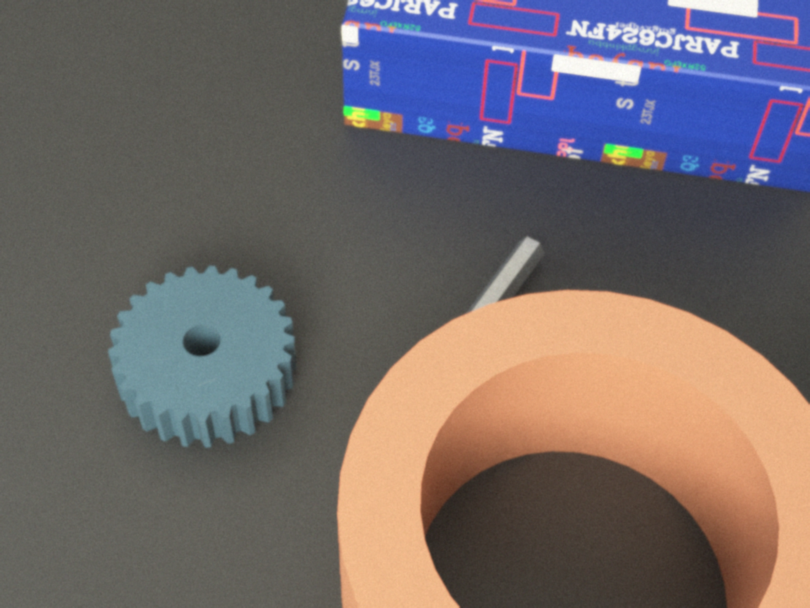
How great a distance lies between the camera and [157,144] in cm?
39.2

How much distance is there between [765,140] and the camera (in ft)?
1.22

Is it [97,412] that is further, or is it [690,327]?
[97,412]

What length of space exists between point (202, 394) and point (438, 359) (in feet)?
0.22

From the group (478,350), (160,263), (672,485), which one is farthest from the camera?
(160,263)

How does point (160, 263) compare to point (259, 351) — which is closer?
point (259, 351)

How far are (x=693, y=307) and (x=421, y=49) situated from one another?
10.5cm

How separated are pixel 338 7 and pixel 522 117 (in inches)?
3.33

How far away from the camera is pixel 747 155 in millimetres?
377

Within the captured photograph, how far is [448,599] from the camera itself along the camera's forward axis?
26.2 centimetres

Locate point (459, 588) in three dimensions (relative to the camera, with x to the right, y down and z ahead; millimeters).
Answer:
(13, 69, 314)

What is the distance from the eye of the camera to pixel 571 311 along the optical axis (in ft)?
0.99

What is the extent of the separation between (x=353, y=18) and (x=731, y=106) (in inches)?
4.28

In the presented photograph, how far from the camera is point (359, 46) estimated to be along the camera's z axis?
36.8 cm

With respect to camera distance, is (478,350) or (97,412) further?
(97,412)

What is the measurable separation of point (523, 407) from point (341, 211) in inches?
3.79

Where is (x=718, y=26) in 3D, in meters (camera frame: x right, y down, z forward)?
(0.088, -0.078, 0.364)

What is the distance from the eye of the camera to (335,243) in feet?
1.22

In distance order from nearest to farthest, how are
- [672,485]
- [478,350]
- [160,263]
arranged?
[478,350] → [672,485] → [160,263]

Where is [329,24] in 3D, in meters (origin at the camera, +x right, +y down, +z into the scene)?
(-0.025, -0.091, 0.422)

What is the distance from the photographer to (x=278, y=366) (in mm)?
334

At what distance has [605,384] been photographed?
1.006ft

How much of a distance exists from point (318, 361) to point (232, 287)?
30 mm
